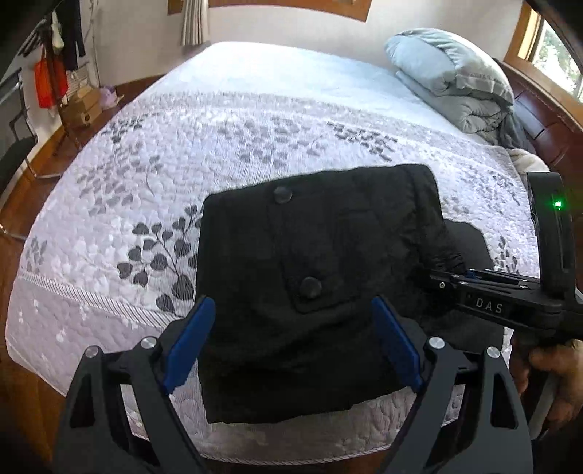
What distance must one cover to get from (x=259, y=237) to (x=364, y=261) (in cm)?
9.5

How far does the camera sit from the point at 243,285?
0.181 metres

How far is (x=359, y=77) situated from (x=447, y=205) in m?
0.803

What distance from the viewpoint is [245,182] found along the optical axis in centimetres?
31.5

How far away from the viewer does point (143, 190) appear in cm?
28.0

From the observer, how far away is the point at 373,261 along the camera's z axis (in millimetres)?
190

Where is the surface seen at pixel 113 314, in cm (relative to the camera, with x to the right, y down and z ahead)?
(-20.3, 8.3, 18.6)

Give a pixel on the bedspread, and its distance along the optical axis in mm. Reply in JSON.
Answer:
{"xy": [254, 119], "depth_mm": 419}

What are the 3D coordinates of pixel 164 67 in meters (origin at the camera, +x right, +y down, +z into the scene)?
(-1.205, -1.628, 1.373)

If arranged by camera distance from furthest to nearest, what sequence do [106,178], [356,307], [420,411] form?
[106,178] > [356,307] > [420,411]

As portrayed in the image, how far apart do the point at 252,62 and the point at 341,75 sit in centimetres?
38.3

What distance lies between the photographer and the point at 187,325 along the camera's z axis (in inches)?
3.44

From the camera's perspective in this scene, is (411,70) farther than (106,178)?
Yes

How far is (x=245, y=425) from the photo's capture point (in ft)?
0.517

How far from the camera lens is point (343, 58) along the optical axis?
3.534ft

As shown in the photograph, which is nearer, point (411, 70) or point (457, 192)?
point (457, 192)

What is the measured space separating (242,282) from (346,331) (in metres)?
0.094

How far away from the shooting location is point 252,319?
0.554ft
